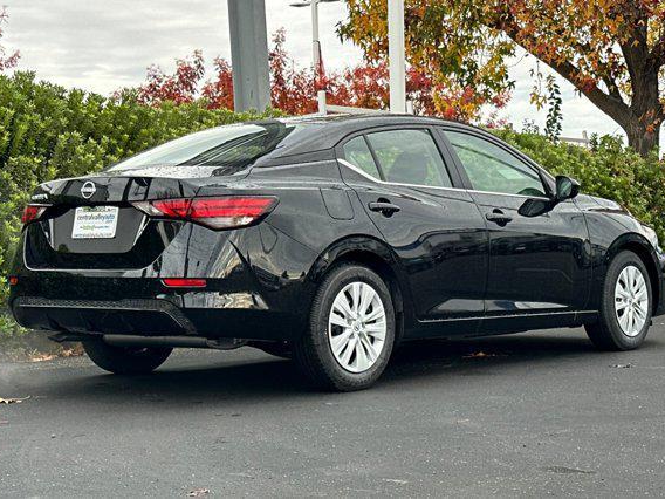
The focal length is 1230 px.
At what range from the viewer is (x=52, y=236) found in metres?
6.99

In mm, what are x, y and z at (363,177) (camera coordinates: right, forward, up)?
(188, 7424, 436)

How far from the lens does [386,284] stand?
7449mm

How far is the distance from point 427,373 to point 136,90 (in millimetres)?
4092

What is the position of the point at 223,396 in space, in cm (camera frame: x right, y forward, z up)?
(-66, 733, -88)

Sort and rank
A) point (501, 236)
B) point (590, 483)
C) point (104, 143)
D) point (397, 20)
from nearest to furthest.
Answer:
point (590, 483) < point (501, 236) < point (104, 143) < point (397, 20)

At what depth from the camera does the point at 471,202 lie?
8.07m

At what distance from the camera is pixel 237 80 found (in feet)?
51.2

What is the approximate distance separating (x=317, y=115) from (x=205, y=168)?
1.38m

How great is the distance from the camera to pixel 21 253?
7.20 metres

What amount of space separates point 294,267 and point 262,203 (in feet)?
1.32

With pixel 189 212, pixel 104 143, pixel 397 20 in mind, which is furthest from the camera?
pixel 397 20

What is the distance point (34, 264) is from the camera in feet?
23.2

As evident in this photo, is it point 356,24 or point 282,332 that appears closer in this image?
point 282,332

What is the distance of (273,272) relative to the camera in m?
6.69

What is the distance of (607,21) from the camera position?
1792 cm

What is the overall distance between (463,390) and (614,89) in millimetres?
14750

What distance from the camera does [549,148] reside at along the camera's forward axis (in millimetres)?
15123

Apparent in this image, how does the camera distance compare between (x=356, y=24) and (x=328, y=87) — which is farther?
(x=328, y=87)

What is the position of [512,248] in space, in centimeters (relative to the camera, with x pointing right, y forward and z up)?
(121, 826, 0)

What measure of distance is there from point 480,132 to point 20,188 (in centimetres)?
357

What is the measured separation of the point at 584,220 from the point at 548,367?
3.77ft

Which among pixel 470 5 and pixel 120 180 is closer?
pixel 120 180
